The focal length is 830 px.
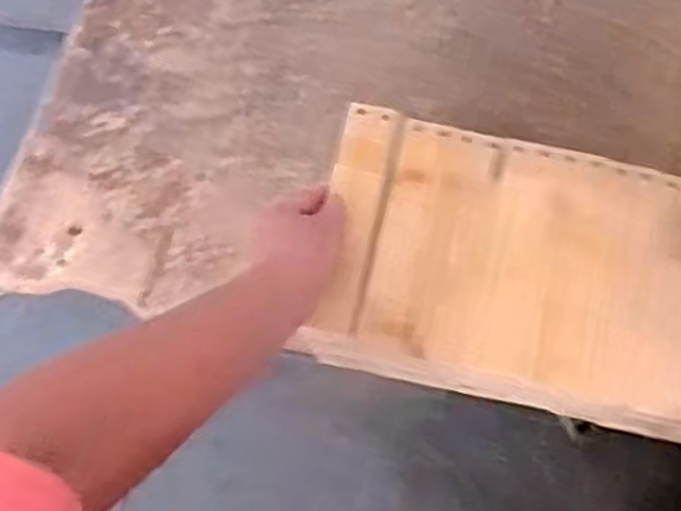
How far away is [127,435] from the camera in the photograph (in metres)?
0.451

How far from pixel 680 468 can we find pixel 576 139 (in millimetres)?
648

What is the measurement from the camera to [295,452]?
137.6 cm

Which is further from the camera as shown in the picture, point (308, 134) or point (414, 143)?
point (308, 134)

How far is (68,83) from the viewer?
2.826ft

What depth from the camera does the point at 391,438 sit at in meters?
1.345

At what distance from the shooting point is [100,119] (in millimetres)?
830

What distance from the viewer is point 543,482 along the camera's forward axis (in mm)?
1260

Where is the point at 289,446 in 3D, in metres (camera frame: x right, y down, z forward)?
(-0.076, 0.299, 1.376)

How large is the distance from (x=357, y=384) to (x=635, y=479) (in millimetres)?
449

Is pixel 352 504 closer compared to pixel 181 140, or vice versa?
pixel 181 140

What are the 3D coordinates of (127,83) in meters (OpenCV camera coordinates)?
(-0.214, -0.176, 0.868)

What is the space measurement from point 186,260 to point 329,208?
0.681 ft

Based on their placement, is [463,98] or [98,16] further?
[98,16]

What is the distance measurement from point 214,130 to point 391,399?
668 mm

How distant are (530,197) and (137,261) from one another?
374 mm

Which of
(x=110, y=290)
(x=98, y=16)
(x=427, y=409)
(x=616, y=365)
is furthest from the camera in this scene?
(x=427, y=409)

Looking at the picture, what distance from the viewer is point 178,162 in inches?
31.87

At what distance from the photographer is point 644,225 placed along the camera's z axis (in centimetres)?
60.4

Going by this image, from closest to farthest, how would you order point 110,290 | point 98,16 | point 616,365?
point 616,365 < point 110,290 < point 98,16

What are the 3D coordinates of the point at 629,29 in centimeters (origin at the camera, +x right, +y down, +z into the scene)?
(28.8, -22.4, 78.2)

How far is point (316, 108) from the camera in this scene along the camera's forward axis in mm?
817

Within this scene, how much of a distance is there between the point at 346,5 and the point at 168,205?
27.4cm
